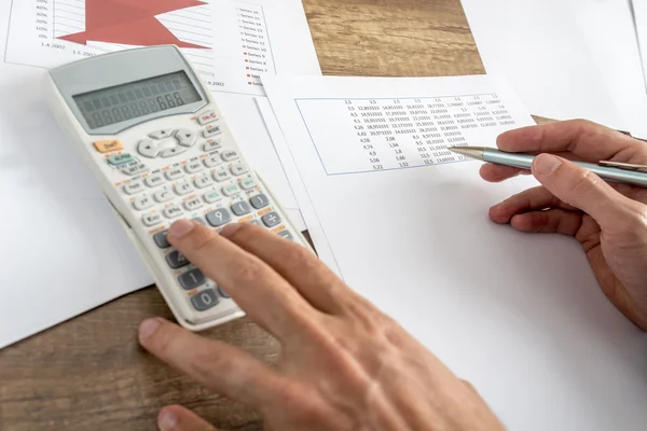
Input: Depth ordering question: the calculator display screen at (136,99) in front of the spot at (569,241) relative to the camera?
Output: yes
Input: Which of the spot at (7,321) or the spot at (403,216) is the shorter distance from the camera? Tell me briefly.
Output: The spot at (7,321) is in front.
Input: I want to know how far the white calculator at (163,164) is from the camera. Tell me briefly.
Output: 41.9 centimeters or so.
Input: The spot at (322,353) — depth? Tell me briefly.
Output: It's 36.9 centimeters away.
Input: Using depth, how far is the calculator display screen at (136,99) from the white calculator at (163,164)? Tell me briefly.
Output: roughly 3.9 centimeters
